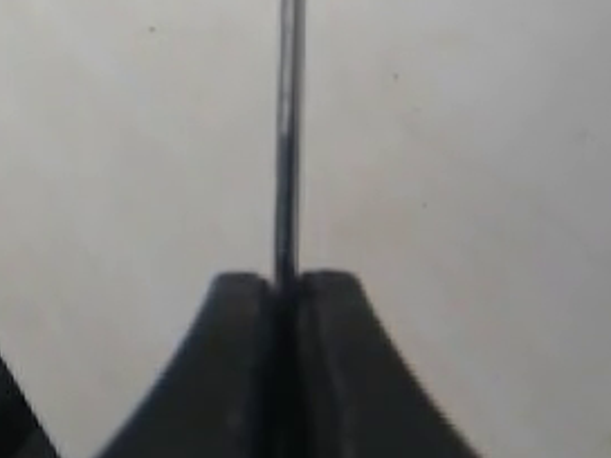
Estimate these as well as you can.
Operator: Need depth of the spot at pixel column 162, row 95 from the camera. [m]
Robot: Approx. 0.298 m
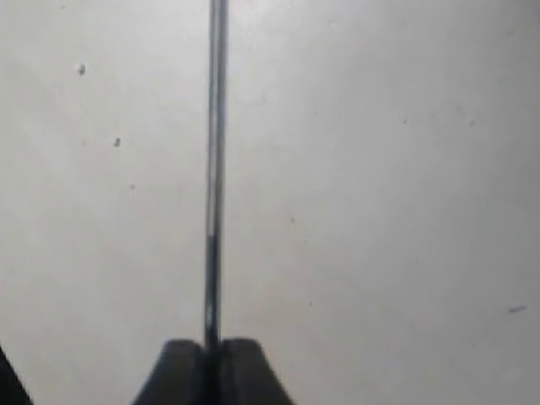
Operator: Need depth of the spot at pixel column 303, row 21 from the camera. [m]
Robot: Approx. 0.272 m
